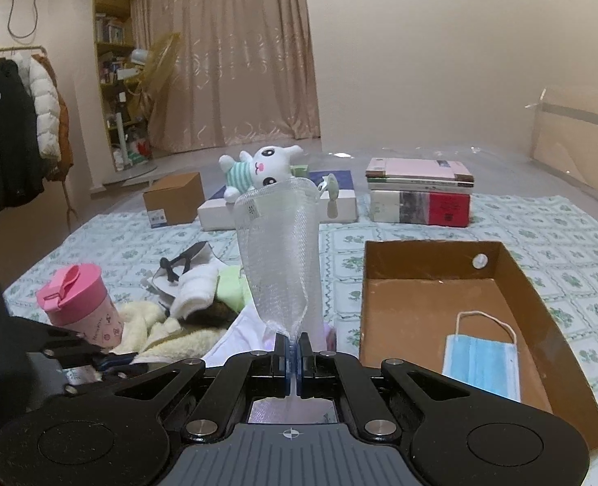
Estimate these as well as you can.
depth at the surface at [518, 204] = 692 millimetres
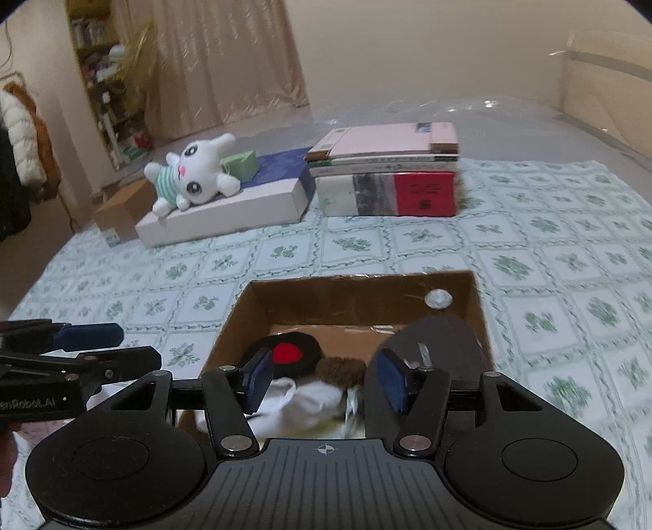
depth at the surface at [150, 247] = 562 millimetres
